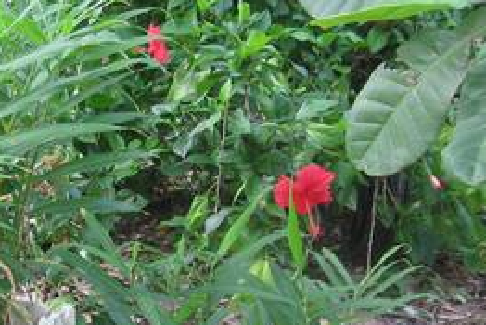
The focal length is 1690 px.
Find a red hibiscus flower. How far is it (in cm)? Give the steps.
Location: (306, 194)
Edge pixels: (310, 233), (312, 164)
Apparent size = √((312 - 310)² + (233 - 164)²) = 69 px
Real size ≈ 9.1 cm
Depth = focal length · real size / apparent size = 1690 · 9.1 / 69 = 222.9 cm
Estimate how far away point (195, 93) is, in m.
2.696
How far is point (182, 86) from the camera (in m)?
2.698
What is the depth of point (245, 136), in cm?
266.9
